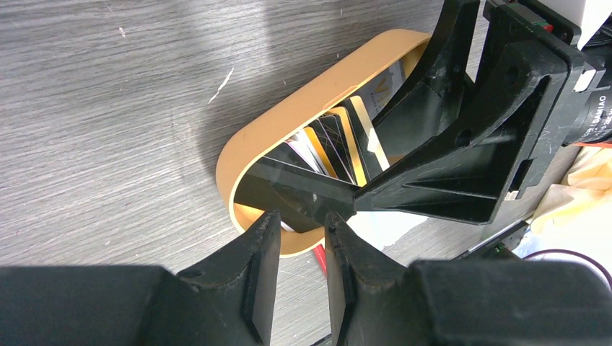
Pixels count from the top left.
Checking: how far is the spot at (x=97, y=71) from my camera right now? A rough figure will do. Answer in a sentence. In camera coordinates, the spot at (x=97, y=71) has a depth of 6in.
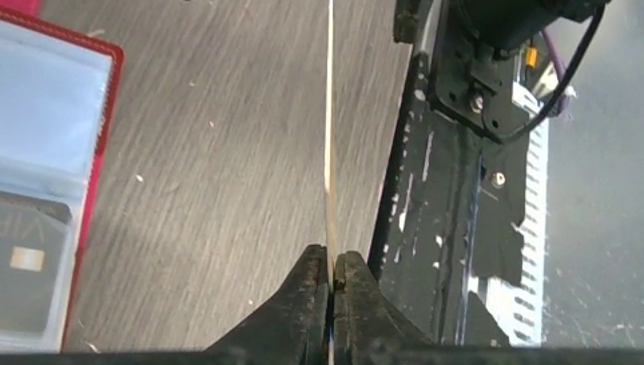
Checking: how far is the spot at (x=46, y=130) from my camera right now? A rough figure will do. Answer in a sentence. In camera coordinates, the spot at (x=46, y=130) has a depth of 10in.
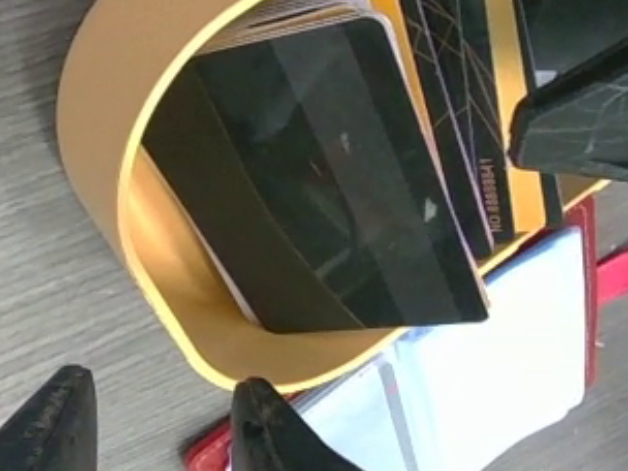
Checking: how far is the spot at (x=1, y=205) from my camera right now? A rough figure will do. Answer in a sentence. In camera coordinates, the spot at (x=1, y=205) has a depth of 7in.
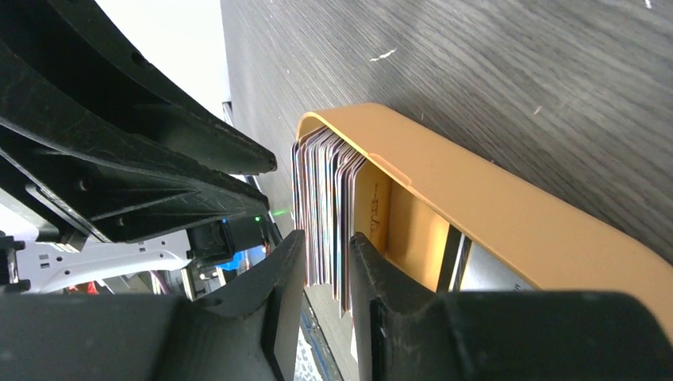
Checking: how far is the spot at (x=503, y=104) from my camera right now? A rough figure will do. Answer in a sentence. In camera coordinates, the spot at (x=503, y=104) has a depth of 5in.
